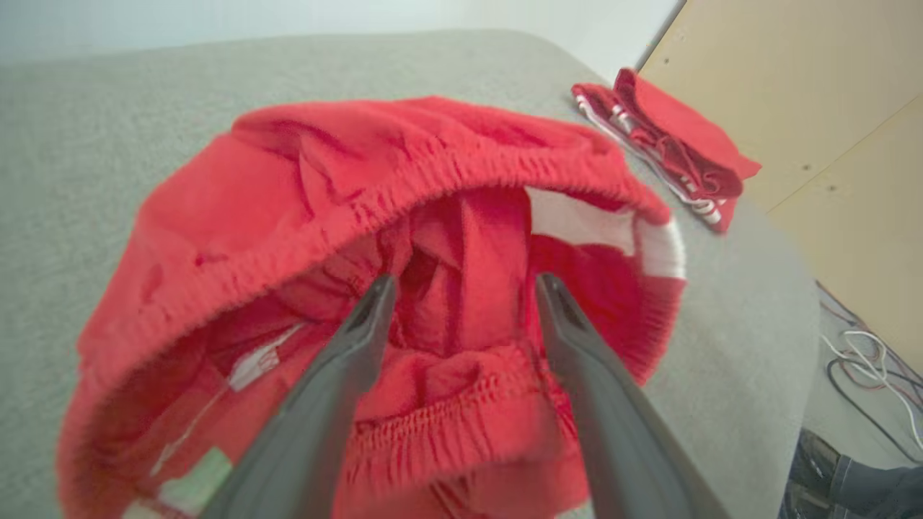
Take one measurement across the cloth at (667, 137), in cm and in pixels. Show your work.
Actual size: about 5.8 cm
Edge pixels: (649, 159), (692, 110)
Size in pixels = sqrt((692 - 649)^2 + (159 - 110)^2) = 65 px
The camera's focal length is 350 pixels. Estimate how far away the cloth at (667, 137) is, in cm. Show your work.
Depth = focal length * actual size / size in pixels = 350 * 5.8 / 65 = 31.2 cm
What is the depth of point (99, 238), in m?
0.127
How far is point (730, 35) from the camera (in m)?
0.887
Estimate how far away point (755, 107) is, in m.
0.916
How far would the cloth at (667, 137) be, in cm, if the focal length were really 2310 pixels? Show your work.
Depth = focal length * actual size / size in pixels = 2310 * 5.8 / 65 = 206.1 cm
